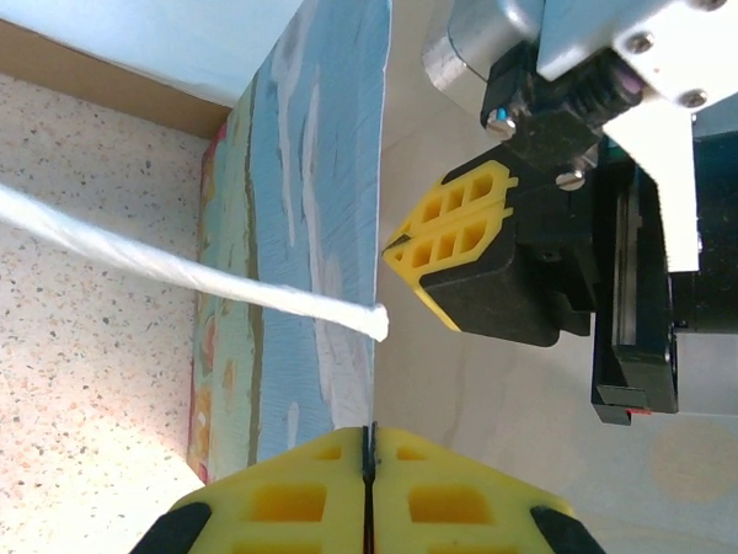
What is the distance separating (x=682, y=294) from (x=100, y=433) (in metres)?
0.295

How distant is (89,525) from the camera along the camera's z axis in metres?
0.265

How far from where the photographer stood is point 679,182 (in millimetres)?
97

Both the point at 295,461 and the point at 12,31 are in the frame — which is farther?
the point at 12,31

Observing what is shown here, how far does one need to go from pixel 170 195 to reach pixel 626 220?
11.12 inches

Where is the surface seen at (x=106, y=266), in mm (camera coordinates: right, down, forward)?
(-161, -6, 290)

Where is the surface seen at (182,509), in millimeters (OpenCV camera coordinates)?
(-24, 30, 61)

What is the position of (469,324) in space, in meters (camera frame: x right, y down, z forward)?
(0.036, 0.017, 0.175)

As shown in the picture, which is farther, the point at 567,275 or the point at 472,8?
the point at 567,275

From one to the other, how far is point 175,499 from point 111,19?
0.920ft

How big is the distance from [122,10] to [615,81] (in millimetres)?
279

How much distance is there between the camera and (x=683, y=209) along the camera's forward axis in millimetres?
103

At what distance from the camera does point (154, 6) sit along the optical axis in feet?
0.889

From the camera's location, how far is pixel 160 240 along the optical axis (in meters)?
0.311

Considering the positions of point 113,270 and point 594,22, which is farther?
point 113,270

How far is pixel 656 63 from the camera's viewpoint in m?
0.073

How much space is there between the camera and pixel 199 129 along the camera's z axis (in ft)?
1.060

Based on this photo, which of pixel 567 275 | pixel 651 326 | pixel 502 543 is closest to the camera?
pixel 502 543

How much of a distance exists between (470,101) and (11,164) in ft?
0.941

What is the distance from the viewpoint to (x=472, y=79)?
0.303 feet

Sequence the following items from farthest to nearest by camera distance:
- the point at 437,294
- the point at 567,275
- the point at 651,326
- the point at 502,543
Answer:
1. the point at 437,294
2. the point at 567,275
3. the point at 651,326
4. the point at 502,543

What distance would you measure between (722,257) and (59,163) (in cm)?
32.7

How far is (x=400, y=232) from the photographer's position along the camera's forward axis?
18.9 centimetres
